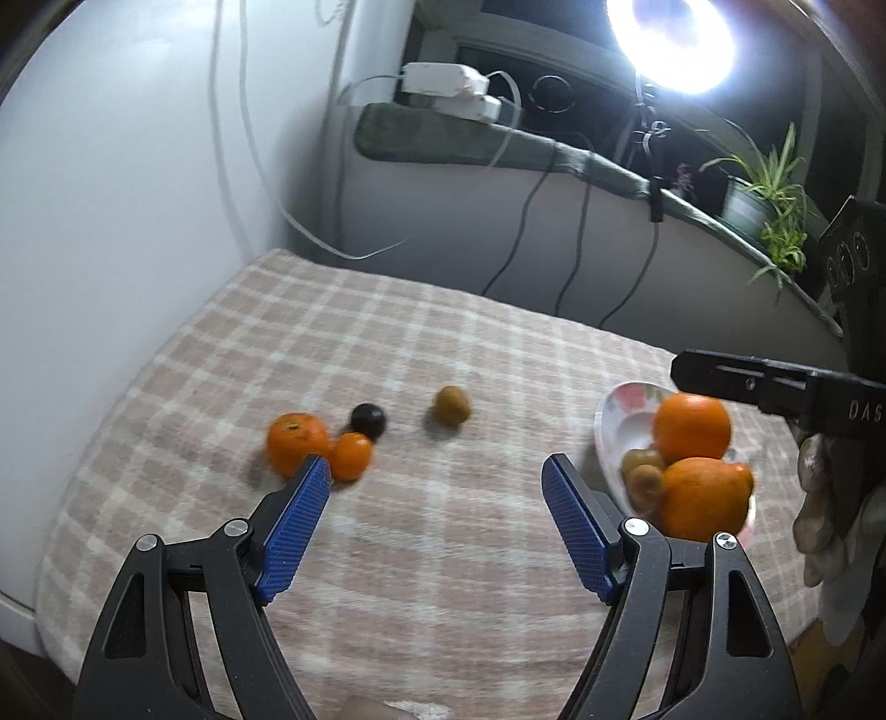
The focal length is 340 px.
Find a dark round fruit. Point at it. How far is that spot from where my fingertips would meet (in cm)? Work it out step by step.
Where the fingertips would meet: pixel (436, 457), depth ≈ 13.1 cm
Dark round fruit: pixel (367, 420), depth ≈ 21.0 cm
Ahead = object depth - fingertip depth = 21.0 - 13.1 = 7.9 cm
Right of the fingertips ≈ -4.3 cm
Down from the fingertips ≈ -0.2 cm
Total distance = √(ahead² + right² + down²) = √(7.9² + (-4.3)² + (-0.2)²) = 9.0 cm
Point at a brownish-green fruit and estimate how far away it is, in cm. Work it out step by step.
Location: (452, 405)
Edge pixels: (446, 427), (458, 386)
Size in the image = √((458 - 446)² + (427 - 386)²) = 43 px
Physical size ≈ 3.0 cm
Distance from the camera = focal length · physical size / size in the image = 340 · 3.0 / 43 = 23.7 cm
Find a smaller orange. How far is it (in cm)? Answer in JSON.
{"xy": [350, 454], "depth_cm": 18.6}
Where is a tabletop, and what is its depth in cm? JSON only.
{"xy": [443, 344], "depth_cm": 30.3}
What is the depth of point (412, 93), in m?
0.387
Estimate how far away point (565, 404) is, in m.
0.276
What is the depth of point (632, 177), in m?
0.375
